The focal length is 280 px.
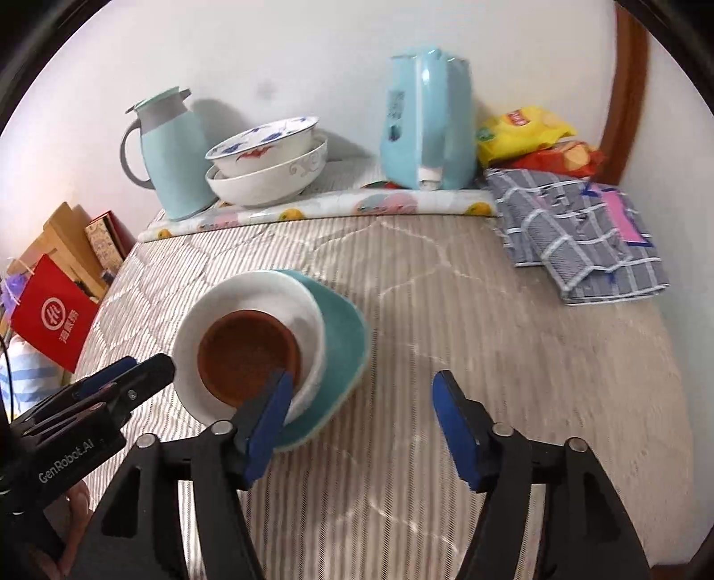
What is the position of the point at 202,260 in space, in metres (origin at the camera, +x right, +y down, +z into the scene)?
(-0.224, -0.061, 0.338)

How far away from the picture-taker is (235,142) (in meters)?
0.380

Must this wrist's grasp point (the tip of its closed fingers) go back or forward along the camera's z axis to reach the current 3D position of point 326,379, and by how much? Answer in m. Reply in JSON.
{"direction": "forward", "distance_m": 0.054}

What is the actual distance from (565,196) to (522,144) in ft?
0.386

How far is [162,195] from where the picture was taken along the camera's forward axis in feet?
1.199

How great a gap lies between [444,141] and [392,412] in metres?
0.275

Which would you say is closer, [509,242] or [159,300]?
[509,242]

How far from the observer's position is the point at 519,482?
0.048 meters

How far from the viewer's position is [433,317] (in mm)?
253

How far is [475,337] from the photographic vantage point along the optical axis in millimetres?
237

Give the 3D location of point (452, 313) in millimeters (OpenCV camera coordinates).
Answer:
(86, 9, 253)

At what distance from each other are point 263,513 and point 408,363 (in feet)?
0.585

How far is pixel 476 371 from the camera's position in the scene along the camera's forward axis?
0.716 feet

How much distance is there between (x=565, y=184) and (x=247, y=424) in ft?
1.324

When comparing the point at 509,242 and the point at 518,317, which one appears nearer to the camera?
the point at 518,317

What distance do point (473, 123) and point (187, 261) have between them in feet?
1.485

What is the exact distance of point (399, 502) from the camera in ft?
0.538

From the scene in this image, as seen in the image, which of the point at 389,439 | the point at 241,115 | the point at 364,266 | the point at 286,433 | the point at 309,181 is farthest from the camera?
the point at 241,115

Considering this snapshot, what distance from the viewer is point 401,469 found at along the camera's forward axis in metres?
0.179

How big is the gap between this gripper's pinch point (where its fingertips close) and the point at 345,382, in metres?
0.059

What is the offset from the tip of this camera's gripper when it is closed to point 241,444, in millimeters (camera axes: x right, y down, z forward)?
(-36, 4, -63)

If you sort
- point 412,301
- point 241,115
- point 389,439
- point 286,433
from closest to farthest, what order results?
point 286,433, point 389,439, point 412,301, point 241,115

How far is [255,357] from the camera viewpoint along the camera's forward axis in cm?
18.6

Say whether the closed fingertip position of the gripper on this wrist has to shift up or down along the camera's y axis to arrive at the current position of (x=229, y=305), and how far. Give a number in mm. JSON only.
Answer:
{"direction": "up", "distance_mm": 35}

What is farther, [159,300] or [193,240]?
[193,240]

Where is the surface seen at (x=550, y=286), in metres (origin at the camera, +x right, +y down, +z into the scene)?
(0.215, -0.021, 0.260)

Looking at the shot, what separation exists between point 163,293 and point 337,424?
0.300 metres
